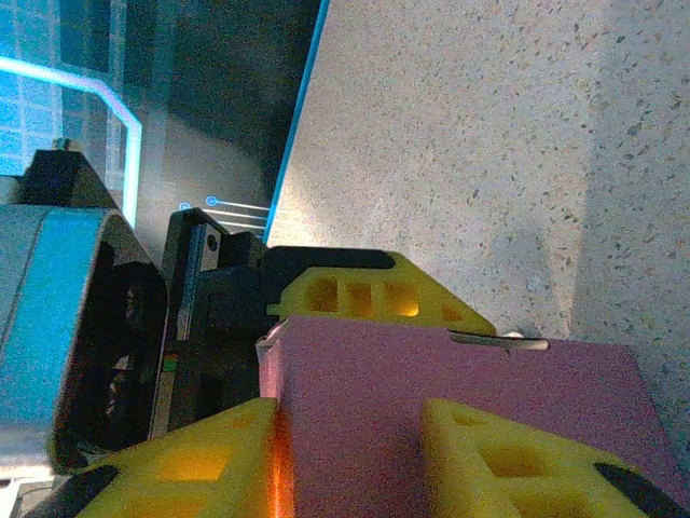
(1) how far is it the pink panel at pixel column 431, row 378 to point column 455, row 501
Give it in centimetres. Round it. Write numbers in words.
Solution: Four centimetres.
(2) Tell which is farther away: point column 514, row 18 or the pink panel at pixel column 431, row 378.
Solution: Point column 514, row 18.
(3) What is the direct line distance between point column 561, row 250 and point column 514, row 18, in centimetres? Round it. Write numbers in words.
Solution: Thirteen centimetres.
